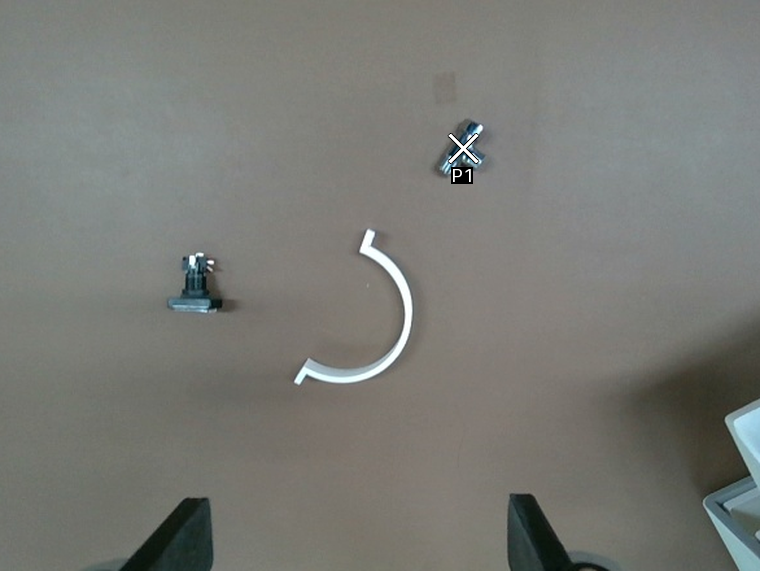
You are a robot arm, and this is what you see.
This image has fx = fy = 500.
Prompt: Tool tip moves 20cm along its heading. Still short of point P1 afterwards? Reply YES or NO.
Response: YES.

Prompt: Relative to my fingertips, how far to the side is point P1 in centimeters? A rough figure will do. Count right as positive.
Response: 8

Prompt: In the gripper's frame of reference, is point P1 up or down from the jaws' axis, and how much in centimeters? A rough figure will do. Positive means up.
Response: 21

